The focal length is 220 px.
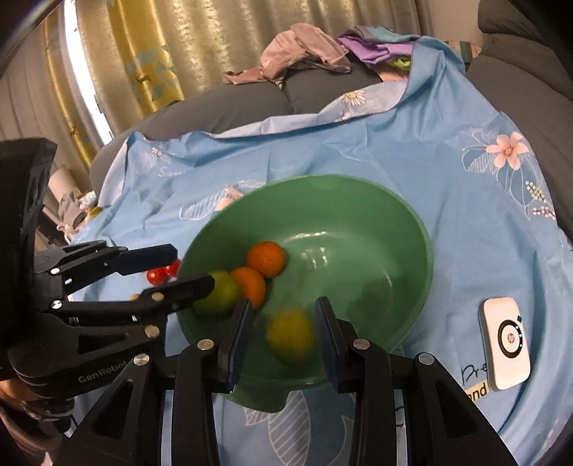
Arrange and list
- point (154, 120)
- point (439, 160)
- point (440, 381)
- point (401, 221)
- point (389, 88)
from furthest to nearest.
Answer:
point (154, 120) → point (389, 88) → point (439, 160) → point (401, 221) → point (440, 381)

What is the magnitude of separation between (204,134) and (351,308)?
548mm

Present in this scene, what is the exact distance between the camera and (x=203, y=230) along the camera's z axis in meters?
0.207

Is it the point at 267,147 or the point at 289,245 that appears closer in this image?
the point at 289,245

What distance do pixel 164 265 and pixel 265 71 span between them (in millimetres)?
588

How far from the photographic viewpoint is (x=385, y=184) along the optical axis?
321 millimetres

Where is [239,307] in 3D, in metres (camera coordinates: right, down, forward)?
(-0.023, 0.031, 0.106)

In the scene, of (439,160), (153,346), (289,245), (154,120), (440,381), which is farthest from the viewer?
(154,120)

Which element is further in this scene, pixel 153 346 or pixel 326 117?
pixel 326 117

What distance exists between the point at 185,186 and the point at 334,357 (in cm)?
50.4

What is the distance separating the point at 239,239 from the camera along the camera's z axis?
9.46 inches

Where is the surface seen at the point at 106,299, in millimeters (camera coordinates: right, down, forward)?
(-312, 93, 282)

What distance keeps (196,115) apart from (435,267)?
653 millimetres

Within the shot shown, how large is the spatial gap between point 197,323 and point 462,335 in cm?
23.5

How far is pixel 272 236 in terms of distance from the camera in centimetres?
25.7

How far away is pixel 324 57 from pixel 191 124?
0.404 metres

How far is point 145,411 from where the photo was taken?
42mm

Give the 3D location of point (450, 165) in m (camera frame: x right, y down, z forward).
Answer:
(0.336, -0.163, 0.333)

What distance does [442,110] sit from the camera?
1.225 ft

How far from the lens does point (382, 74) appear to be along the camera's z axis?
436 millimetres

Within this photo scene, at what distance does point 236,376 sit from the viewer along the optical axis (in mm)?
70

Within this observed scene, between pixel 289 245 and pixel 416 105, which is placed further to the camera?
pixel 416 105

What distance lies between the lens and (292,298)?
21.5 centimetres
